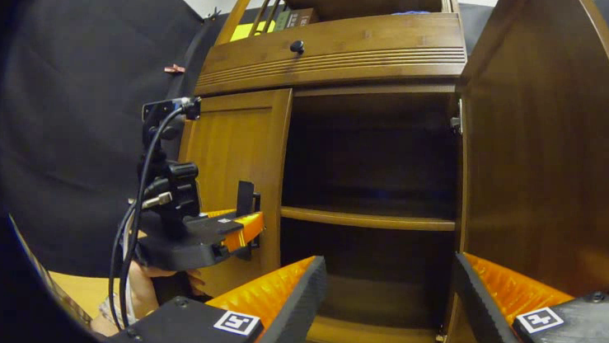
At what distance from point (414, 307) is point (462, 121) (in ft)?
1.75

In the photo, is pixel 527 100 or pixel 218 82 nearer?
pixel 527 100

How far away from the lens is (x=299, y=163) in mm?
839

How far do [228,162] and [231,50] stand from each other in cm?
28.5

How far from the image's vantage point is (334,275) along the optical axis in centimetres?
73.8

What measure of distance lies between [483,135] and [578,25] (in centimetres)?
17.4

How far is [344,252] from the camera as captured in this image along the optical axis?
2.418 feet

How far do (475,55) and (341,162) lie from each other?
58.2 cm

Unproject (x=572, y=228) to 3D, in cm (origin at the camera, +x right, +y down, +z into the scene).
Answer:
(11.2, 3.6, 6.9)

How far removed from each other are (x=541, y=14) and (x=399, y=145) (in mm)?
640

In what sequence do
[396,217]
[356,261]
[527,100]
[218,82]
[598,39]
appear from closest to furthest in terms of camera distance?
1. [598,39]
2. [527,100]
3. [396,217]
4. [218,82]
5. [356,261]

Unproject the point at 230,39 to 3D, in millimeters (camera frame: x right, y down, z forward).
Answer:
(-229, -384, 620)

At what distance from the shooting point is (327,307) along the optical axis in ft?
1.92

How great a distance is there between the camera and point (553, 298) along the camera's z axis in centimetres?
5.7

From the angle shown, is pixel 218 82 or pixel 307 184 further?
pixel 307 184

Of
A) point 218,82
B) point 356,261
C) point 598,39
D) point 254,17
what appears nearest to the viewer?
point 598,39

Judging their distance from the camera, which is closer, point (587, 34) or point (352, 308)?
point (587, 34)

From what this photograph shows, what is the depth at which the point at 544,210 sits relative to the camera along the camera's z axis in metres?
0.10

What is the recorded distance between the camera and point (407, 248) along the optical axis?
26.11 inches

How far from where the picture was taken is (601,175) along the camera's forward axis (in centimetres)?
5.1

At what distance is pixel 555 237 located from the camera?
0.08 meters

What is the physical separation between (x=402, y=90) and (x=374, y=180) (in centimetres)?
40.7

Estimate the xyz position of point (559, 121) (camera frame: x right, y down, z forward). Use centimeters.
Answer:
(12.1, -2.4, 8.2)
